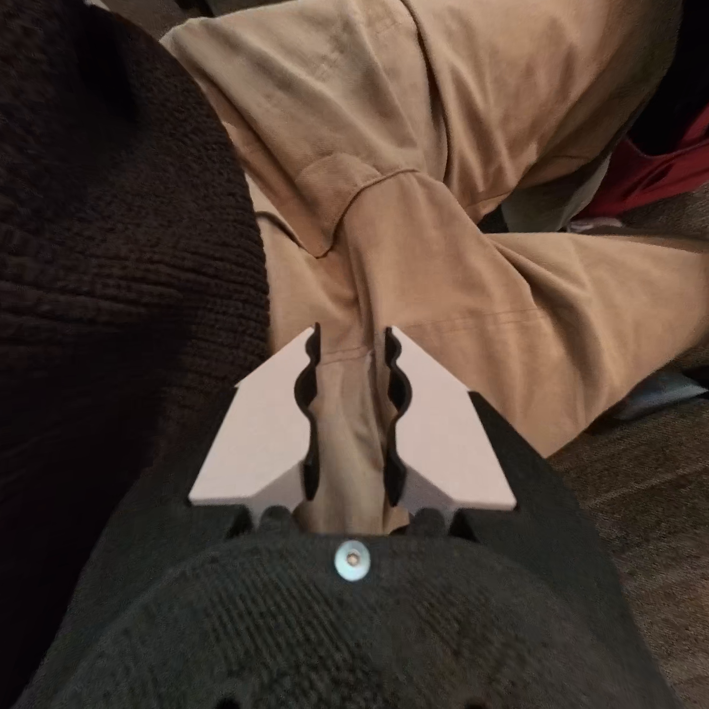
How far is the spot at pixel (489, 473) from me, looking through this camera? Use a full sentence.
The estimated depth of the spot at pixel (489, 473) from the camera is 7 centimetres.

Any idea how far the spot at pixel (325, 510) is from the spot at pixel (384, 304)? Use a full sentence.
Measured point to point, the spot at pixel (325, 510) and the spot at pixel (384, 304) are 11 centimetres apart.

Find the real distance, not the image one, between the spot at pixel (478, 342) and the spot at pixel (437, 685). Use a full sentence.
The Euclidean distance from the spot at pixel (478, 342) to the spot at pixel (437, 685) measures 15 centimetres.

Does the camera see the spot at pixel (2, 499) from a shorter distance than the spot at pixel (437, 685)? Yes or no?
no

